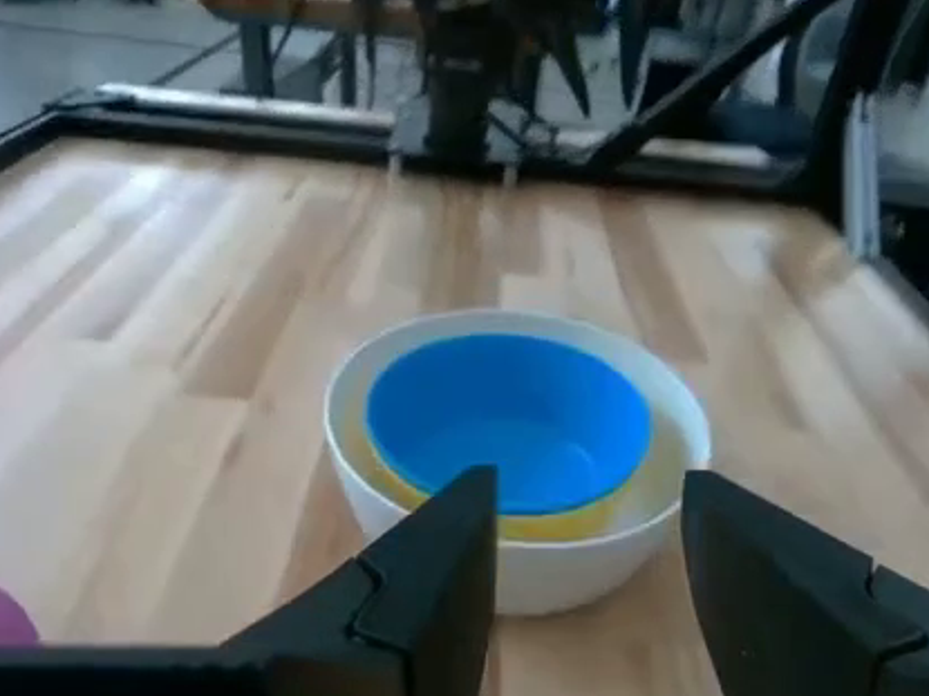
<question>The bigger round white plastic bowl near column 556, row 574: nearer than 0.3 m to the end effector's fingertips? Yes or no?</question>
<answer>yes</answer>
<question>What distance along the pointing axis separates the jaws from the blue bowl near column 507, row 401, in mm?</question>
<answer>Roughly 254 mm.</answer>
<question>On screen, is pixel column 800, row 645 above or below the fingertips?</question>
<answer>Pixel column 800, row 645 appears below the fingertips in the picture.</answer>
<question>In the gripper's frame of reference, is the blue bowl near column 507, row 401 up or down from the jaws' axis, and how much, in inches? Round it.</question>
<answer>Move 3 in down.</answer>
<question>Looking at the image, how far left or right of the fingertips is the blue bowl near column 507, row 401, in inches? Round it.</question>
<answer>About 1 in to the left, I think.</answer>
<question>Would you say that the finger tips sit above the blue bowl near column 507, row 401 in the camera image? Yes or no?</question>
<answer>No.</answer>
